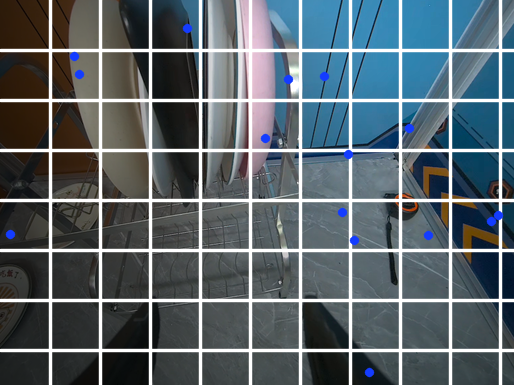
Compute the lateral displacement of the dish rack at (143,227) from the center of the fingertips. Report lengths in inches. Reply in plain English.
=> About 3.0 in to the left.
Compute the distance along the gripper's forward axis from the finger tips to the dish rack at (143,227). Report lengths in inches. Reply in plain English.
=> 4.1 in more.
